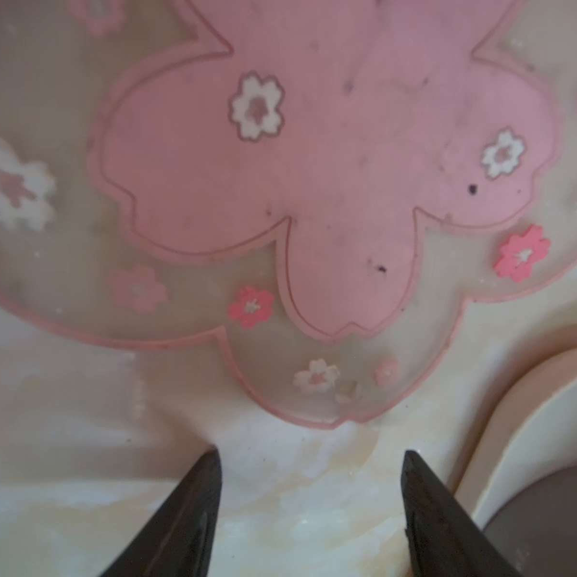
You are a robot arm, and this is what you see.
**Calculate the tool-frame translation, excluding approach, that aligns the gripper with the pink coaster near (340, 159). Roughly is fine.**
0.01 m right; 0.08 m up.

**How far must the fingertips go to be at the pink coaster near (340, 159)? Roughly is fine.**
Approximately 0.08 m.

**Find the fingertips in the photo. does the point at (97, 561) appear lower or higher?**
Lower.

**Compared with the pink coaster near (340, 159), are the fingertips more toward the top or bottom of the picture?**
Bottom.

